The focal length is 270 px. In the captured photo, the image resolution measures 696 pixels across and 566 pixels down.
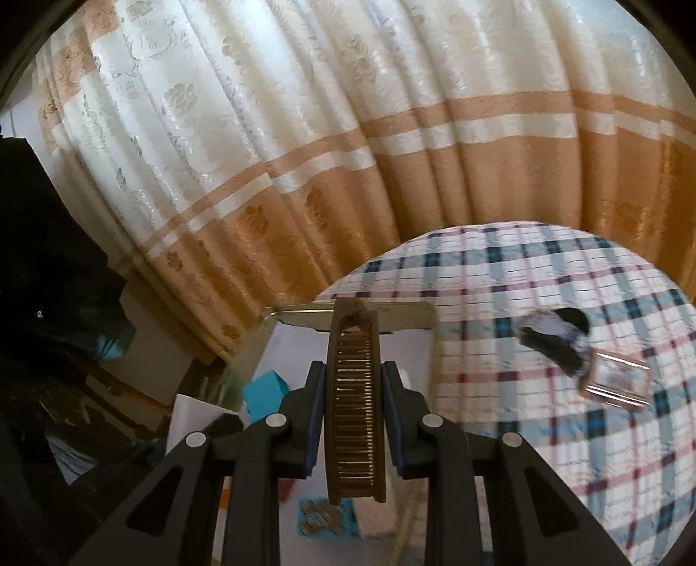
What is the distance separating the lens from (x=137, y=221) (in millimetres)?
622

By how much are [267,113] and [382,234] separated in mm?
296

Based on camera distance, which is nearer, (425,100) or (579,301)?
(579,301)

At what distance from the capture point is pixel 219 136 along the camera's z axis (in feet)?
1.412

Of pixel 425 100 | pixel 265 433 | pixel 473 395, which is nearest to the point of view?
pixel 265 433

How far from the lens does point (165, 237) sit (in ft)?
2.208

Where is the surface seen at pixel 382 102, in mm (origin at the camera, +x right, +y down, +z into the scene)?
(45, -282, 304)

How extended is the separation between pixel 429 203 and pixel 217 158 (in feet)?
1.421

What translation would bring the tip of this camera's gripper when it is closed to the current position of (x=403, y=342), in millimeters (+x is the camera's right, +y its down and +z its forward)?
(51, 5, 127)

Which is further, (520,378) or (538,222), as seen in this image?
(538,222)

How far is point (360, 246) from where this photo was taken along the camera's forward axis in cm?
58.6

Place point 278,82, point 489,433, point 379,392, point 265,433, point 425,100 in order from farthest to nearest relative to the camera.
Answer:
point 278,82 > point 425,100 > point 489,433 > point 379,392 > point 265,433

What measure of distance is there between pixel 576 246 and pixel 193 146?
674 millimetres

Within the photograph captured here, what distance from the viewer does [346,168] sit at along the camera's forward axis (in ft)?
1.358

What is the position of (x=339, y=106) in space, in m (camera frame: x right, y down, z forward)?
(-0.017, -0.279, 0.310)

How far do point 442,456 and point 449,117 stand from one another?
1.252ft

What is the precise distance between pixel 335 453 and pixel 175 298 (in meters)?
1.022

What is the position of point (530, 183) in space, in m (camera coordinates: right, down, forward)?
(0.265, -0.172, 0.301)

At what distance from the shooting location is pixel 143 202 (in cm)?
58.5

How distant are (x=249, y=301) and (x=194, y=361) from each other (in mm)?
816

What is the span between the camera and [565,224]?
29.6cm

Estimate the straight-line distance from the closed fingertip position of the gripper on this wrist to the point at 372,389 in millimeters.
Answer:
24

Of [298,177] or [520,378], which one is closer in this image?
[520,378]

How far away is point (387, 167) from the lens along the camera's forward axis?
1.278 feet

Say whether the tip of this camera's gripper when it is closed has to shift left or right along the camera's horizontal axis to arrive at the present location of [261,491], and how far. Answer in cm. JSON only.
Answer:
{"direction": "left", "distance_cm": 2.3}

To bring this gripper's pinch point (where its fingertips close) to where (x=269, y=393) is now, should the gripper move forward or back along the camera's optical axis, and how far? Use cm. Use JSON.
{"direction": "forward", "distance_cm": 9.7}

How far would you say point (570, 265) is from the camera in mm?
232
